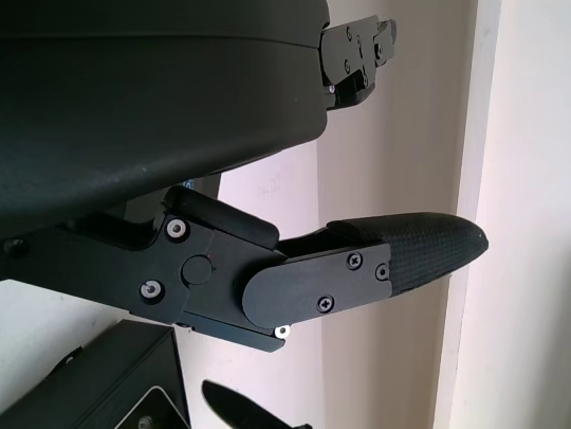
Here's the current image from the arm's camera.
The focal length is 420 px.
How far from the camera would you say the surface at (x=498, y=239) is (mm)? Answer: 260 millimeters
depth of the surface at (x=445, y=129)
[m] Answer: 0.250 meters
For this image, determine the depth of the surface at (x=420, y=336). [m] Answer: 0.303 meters
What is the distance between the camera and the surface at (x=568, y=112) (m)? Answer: 0.226 meters
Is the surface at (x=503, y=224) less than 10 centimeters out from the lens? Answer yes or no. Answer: no
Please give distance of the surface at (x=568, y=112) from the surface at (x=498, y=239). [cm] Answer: 8.2 centimeters
